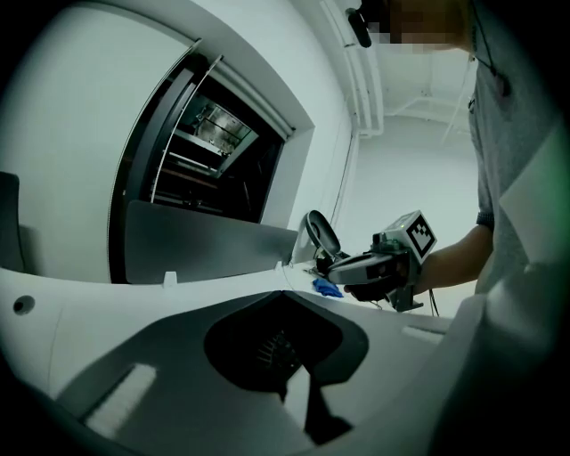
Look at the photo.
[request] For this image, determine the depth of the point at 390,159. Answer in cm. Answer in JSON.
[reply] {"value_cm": 167.5}
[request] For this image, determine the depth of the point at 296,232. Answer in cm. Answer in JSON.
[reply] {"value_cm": 82.0}
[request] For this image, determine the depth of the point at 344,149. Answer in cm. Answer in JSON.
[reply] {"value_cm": 159.5}
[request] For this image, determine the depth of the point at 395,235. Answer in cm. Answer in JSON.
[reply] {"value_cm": 19.0}
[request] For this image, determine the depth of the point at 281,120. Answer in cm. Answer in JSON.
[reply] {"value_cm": 81.0}
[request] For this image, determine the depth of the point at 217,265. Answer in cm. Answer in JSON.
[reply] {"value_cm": 46.2}
